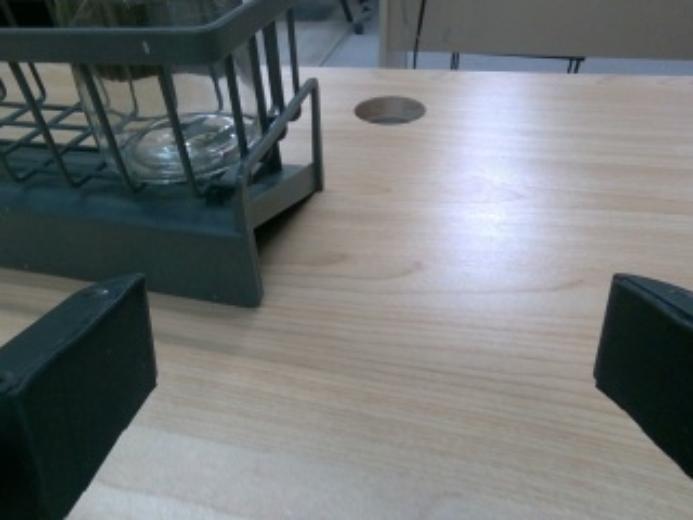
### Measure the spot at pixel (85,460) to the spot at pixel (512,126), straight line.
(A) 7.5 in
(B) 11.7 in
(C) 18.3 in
B

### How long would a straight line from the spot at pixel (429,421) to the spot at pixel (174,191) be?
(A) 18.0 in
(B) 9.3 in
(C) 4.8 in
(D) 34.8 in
C

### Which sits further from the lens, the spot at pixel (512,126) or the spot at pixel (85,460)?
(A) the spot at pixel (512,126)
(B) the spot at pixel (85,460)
A

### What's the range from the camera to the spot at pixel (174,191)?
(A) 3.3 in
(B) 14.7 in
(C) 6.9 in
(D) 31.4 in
C

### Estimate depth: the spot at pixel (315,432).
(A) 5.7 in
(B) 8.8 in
A

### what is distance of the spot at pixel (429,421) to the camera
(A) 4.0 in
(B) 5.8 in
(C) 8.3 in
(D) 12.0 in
B

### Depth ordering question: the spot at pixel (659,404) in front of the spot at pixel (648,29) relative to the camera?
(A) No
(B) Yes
B

